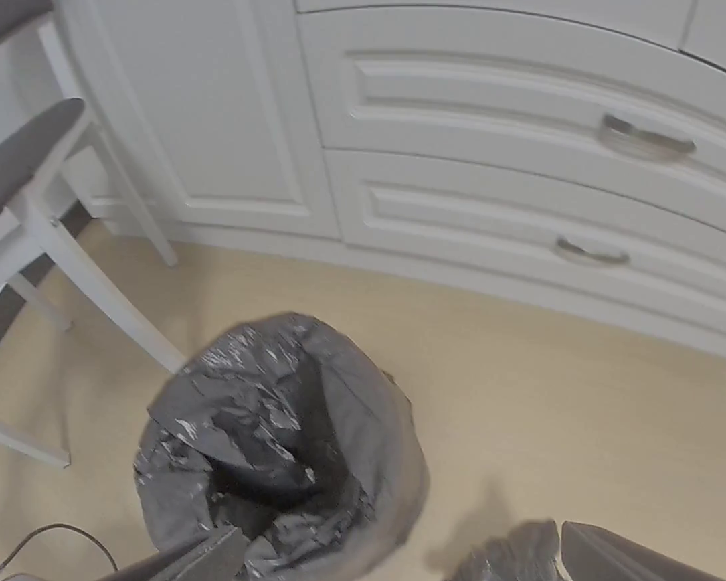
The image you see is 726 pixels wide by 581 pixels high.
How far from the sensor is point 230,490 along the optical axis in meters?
0.27

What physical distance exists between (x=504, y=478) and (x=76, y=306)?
1.04 meters

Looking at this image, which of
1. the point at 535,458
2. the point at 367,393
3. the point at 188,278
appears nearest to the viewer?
the point at 367,393

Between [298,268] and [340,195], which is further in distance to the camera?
[298,268]

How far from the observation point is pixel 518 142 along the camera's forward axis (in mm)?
381

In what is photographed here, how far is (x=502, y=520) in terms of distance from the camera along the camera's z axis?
0.37m

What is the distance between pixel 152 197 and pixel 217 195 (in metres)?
0.21

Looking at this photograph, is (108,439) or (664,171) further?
(108,439)

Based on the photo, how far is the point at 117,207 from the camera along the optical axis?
804 mm

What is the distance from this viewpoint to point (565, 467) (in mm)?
396

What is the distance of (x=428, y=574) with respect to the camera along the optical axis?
33.7cm

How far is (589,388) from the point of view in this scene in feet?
1.53

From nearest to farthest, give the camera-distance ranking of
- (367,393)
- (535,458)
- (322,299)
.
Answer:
(367,393)
(535,458)
(322,299)

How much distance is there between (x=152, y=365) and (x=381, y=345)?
1.467 ft

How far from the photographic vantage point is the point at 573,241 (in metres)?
0.44

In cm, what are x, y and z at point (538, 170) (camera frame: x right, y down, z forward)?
(21.2, -15.5, 39.5)

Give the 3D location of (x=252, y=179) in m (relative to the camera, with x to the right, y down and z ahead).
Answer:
(-0.189, -0.194, 0.587)

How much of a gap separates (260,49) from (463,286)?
19.00 inches

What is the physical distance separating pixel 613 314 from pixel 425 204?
37.5 cm

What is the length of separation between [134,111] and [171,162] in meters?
0.12

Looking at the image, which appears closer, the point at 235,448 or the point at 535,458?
the point at 235,448

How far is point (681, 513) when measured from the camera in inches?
12.26

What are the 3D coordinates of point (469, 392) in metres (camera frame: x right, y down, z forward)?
(0.163, 0.153, 0.497)
